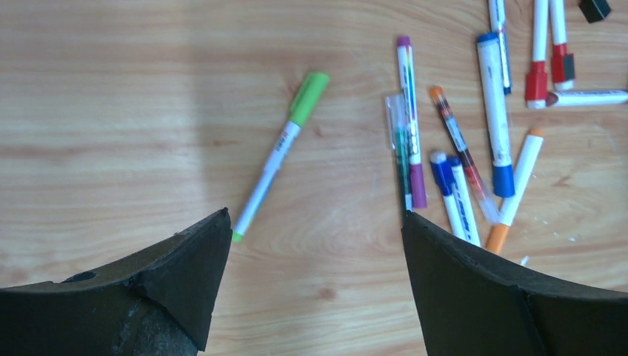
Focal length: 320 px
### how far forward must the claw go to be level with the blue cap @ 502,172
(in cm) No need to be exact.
roughly 11 cm

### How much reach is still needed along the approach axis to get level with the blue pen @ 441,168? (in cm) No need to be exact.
roughly 10 cm

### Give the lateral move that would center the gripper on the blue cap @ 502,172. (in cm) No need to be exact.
right: 17 cm

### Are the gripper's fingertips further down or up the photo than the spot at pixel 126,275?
up

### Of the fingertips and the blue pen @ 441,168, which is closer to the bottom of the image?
the fingertips

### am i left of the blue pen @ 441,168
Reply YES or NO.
YES

